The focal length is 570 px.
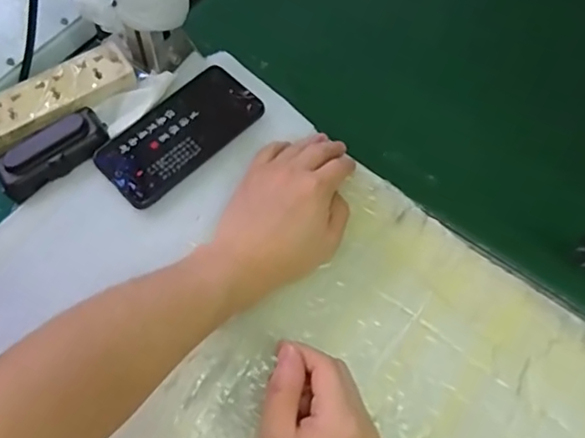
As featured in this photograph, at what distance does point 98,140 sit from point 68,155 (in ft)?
0.101

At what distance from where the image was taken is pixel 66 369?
26.9cm

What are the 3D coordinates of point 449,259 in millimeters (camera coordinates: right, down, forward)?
(120, 29, 488)

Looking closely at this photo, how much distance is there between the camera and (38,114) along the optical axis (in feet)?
1.637

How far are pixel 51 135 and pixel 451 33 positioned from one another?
1.391 feet

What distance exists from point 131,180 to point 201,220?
0.071m

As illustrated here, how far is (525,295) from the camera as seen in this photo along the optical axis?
48.1cm

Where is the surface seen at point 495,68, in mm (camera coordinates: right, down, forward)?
(200, -157, 603)

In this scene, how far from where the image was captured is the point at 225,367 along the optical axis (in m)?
0.440

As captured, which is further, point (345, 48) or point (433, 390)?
point (345, 48)

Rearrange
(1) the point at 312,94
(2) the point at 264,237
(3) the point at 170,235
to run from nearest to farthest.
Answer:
(2) the point at 264,237 → (3) the point at 170,235 → (1) the point at 312,94

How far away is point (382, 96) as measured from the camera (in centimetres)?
59.7

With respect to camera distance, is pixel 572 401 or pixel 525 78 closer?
pixel 572 401

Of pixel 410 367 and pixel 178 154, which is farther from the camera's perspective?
pixel 178 154

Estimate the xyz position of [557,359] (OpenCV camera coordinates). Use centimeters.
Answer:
(18.5, 9.7, 46.1)

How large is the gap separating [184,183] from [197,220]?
3.5 cm

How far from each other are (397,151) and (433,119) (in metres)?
0.060

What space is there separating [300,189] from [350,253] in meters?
0.072

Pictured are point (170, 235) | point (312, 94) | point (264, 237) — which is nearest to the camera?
point (264, 237)

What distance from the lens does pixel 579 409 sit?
448 millimetres

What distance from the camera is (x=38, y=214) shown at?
47.5 centimetres

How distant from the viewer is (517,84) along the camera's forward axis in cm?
59.9

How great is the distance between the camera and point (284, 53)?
604 mm
